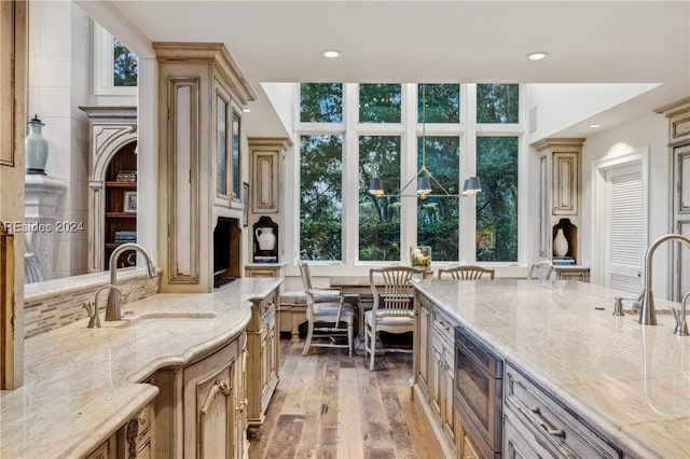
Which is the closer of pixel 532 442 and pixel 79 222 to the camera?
pixel 532 442

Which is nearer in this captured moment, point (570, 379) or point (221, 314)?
point (570, 379)

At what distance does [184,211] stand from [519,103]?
5266 millimetres

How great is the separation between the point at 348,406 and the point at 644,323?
2219mm

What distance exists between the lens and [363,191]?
6.24 meters

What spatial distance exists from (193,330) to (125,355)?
0.38 m

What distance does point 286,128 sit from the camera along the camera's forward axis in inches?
210

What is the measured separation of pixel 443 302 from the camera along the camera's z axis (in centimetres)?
244

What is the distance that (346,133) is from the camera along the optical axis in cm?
614

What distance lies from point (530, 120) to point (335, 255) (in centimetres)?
337

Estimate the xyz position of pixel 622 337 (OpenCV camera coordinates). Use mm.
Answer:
(1043, 407, 1618)

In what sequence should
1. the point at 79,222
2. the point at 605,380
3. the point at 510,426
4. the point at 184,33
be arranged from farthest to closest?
the point at 79,222, the point at 184,33, the point at 510,426, the point at 605,380

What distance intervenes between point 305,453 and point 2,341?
201 cm

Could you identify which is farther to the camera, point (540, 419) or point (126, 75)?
point (126, 75)

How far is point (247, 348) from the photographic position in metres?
2.76

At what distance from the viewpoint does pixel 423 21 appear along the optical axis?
8.01 ft

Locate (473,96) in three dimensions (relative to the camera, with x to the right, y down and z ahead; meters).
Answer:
(1.85, -1.92, 6.20)

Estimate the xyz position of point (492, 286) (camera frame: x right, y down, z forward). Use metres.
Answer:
(1.05, 0.40, 3.07)

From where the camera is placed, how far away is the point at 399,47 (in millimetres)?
2838

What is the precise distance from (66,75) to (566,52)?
169 inches

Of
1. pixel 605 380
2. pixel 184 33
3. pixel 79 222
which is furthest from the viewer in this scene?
pixel 79 222

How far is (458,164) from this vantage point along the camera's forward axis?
20.6 ft

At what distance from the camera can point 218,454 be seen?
1.80 meters
